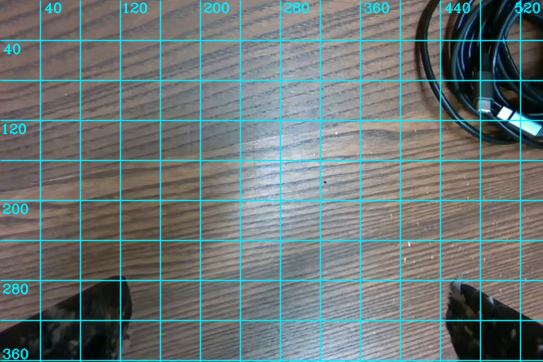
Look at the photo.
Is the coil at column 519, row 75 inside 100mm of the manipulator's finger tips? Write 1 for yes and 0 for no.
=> 0
